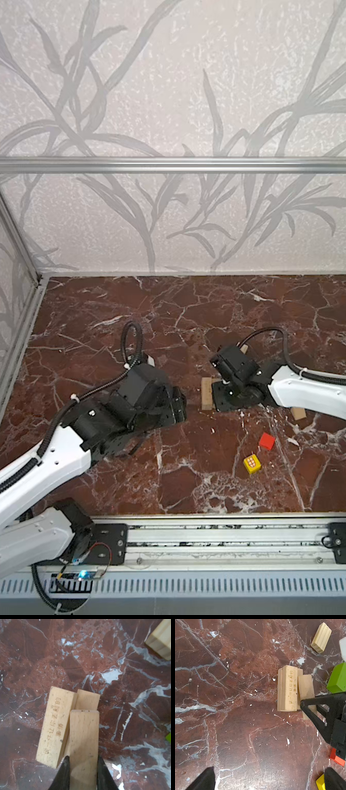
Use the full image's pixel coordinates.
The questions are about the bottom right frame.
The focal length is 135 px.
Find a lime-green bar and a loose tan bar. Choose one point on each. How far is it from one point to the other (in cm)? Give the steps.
Lime-green bar: pixel (339, 677), depth: about 29.3 cm
Loose tan bar: pixel (320, 637), depth: about 30.0 cm
Difference in the image plane: about 9.3 cm
Depth difference = 30.0 - 29.3 = 0.7 cm
Straight-line distance = sqrt(difference in the image plane^2 + depth difference^2) = sqrt(9.3^2 + 0.7^2) = 9.3 cm
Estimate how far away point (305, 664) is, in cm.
29.5
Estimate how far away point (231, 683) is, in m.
0.225
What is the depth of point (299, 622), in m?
0.298
